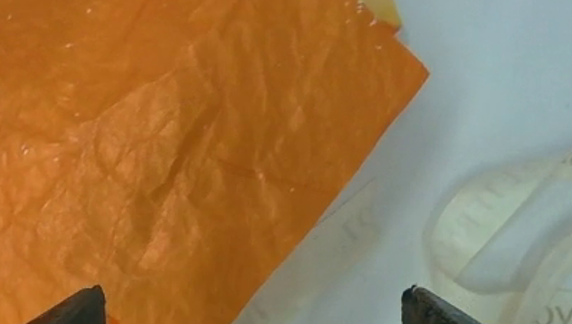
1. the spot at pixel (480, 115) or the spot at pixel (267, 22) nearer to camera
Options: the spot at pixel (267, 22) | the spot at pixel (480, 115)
the spot at pixel (267, 22)
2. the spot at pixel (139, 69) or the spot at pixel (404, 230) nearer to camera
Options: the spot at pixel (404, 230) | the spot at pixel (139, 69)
the spot at pixel (139, 69)
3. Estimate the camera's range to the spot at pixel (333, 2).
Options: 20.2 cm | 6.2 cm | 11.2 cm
20.2 cm
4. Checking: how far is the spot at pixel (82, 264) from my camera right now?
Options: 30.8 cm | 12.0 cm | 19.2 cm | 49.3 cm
19.2 cm
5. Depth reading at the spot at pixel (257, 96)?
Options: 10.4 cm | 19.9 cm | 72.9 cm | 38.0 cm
19.9 cm
